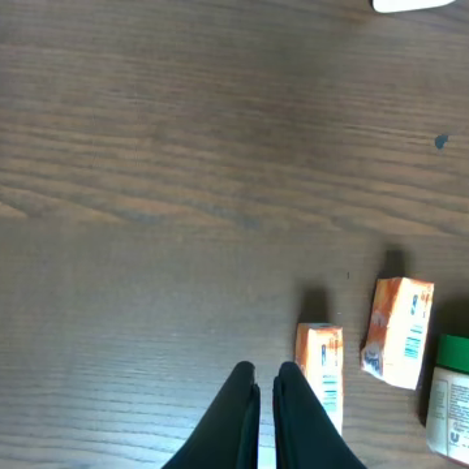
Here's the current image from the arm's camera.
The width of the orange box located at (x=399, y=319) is 4.3 centimeters.
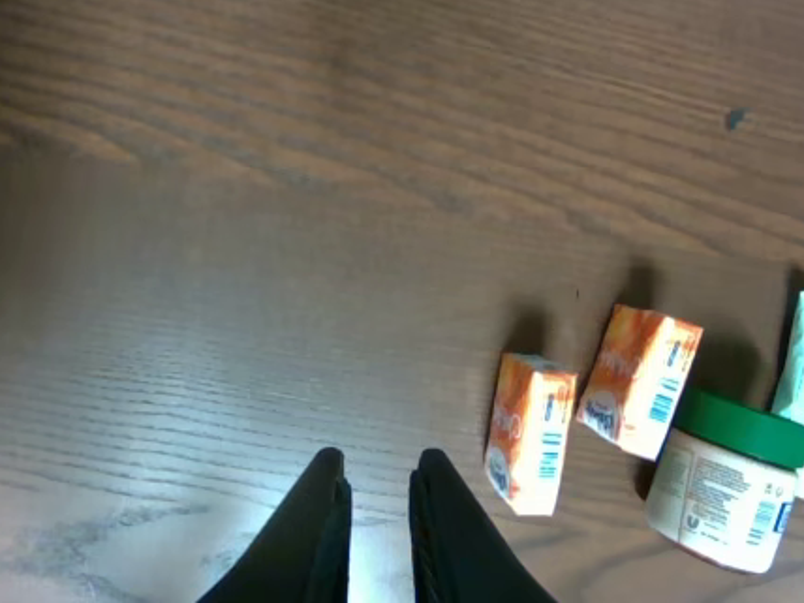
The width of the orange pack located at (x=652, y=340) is 4.8 centimeters.
